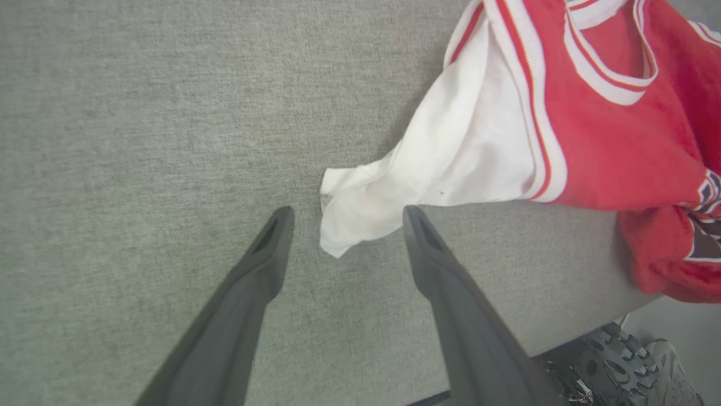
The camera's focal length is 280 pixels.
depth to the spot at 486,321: 6 cm
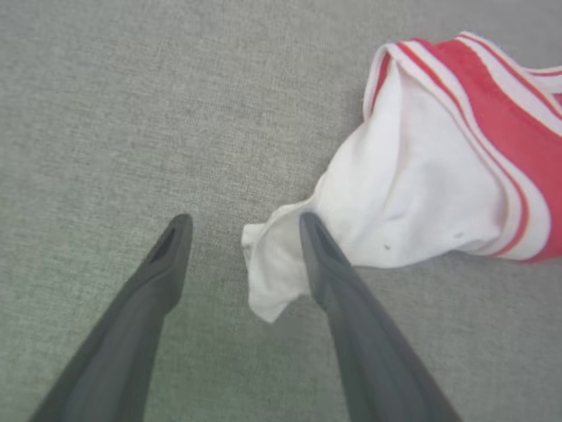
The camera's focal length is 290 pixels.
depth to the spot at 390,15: 19 cm
